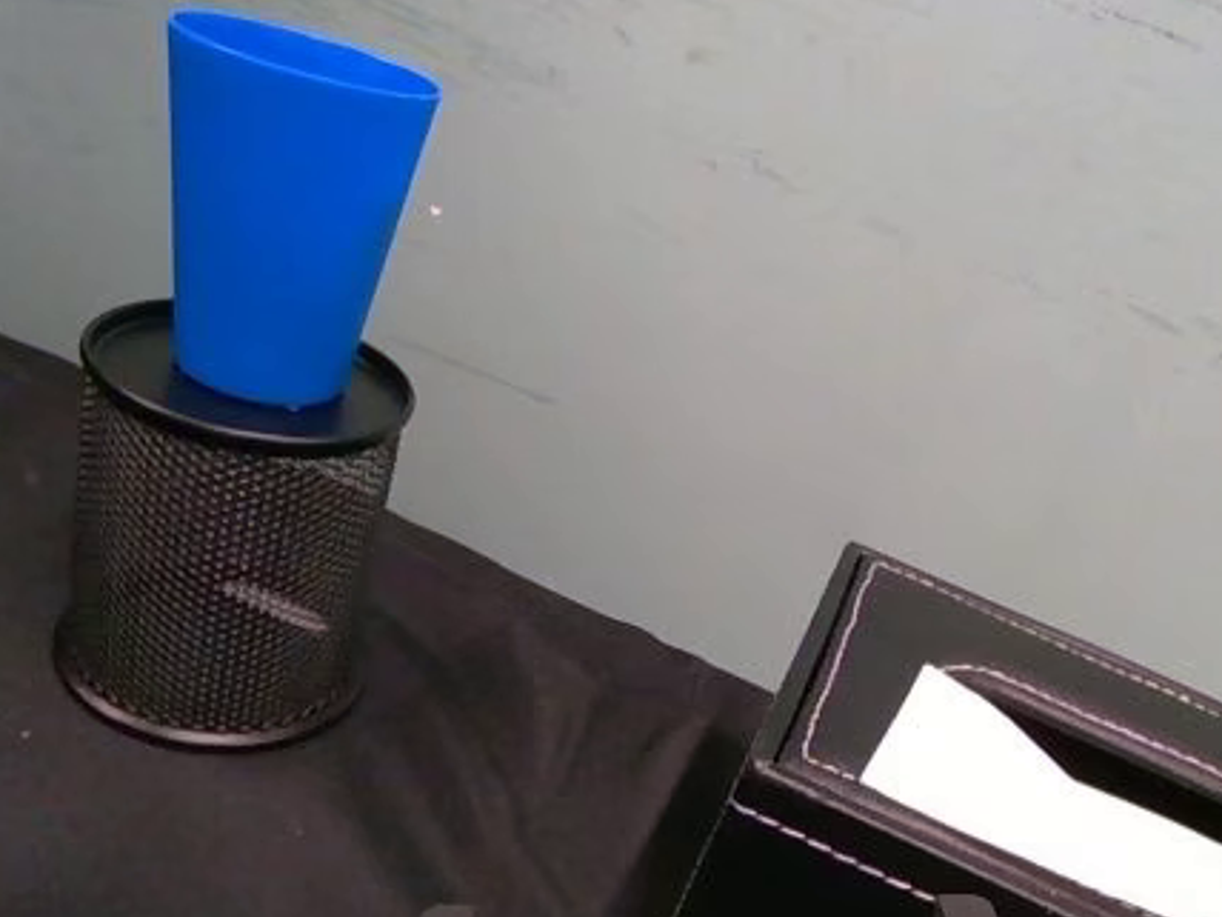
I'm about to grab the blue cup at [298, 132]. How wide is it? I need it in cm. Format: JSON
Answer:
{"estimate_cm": 5.1}
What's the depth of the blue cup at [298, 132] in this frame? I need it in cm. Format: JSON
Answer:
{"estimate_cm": 24.0}
